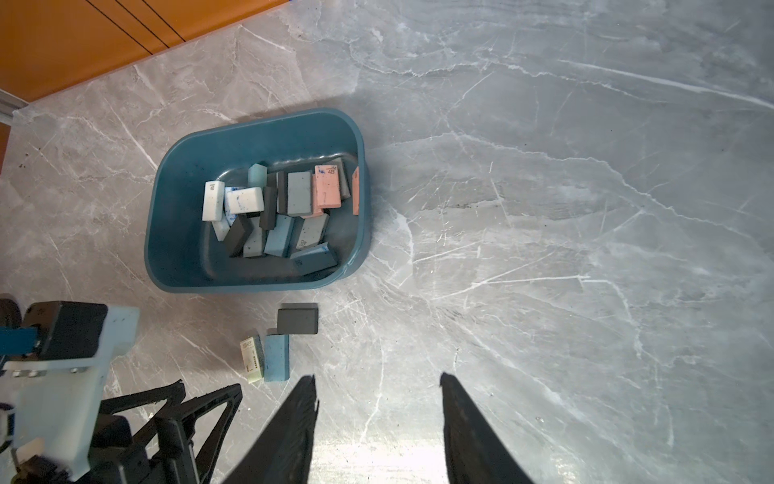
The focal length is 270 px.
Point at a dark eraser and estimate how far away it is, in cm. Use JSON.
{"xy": [240, 230], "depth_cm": 31.0}
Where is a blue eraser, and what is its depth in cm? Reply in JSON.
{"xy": [278, 341], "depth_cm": 29.2}
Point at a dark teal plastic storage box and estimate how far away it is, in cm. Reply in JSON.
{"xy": [294, 142], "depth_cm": 31.0}
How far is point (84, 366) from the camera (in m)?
0.165
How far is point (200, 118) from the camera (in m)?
0.397
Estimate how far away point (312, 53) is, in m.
0.369
